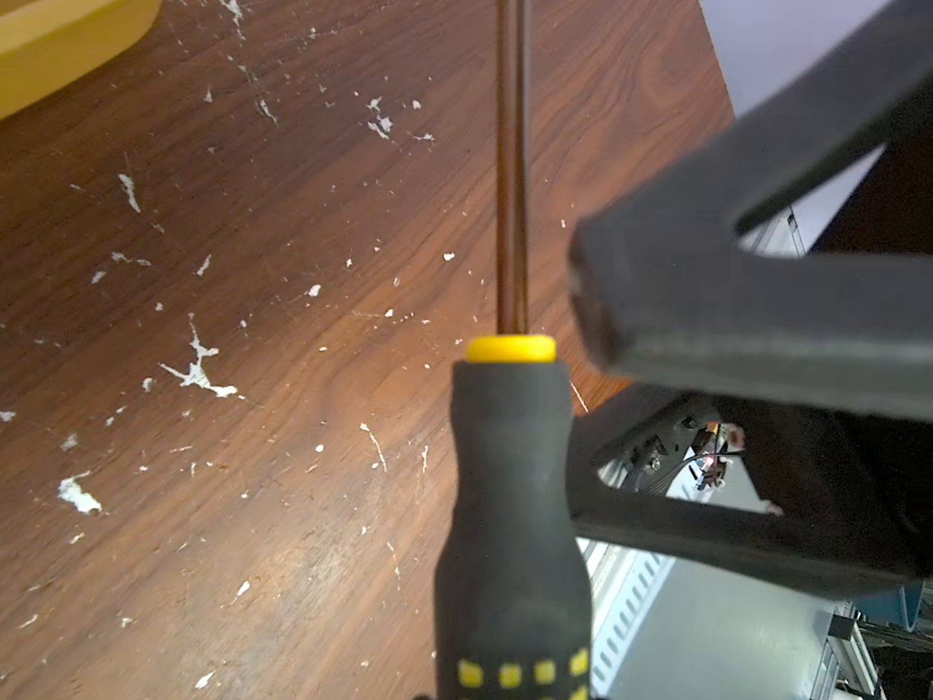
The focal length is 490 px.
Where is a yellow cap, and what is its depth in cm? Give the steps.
Pixel: (500, 348)
Edge pixels: (467, 349), (555, 349)
Span in pixels = 555 - 467 = 88 px
Physical span ≈ 1.2 cm
Depth = focal length · physical span / span in pixels = 490 · 1.2 / 88 = 6.7 cm
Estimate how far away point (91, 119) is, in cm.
17.8
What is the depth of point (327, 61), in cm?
23.4
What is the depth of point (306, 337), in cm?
22.7
